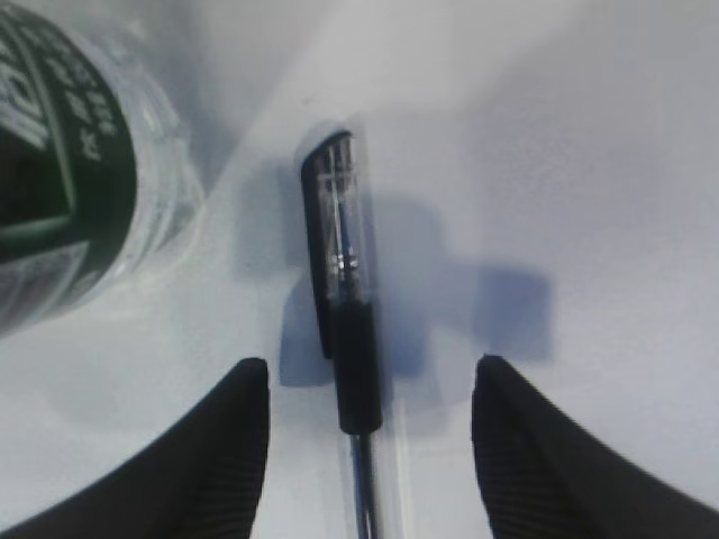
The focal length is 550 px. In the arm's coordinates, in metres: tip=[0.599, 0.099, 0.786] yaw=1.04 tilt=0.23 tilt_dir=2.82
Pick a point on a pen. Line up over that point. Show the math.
Pen: at (343, 298)
Going straight down, the gripper lands at: (370, 387)
Offset right in the image ≈ -0.006 m
Offset up in the image ≈ 0.021 m
Image right, in the arm's axes = (cos(yaw), sin(yaw)) = (cos(1.04), sin(1.04)) = (0.506, 0.862)
Image up, in the arm's axes = (-sin(yaw), cos(yaw)) = (-0.862, 0.506)
Move = offset right × image right + offset up × image up = -0.006 × (0.506, 0.862) + 0.021 × (-0.862, 0.506) = (-0.021, 0.005) m
Goal = tip + move = (0.599, 0.099) + (-0.021, 0.005) = (0.578, 0.104) m
Distance to move = √((-0.021)² + 0.005²) = 0.022 m
Lined up to begin with (within 0.02 m)? 0.022 ≥ 0.02, so no
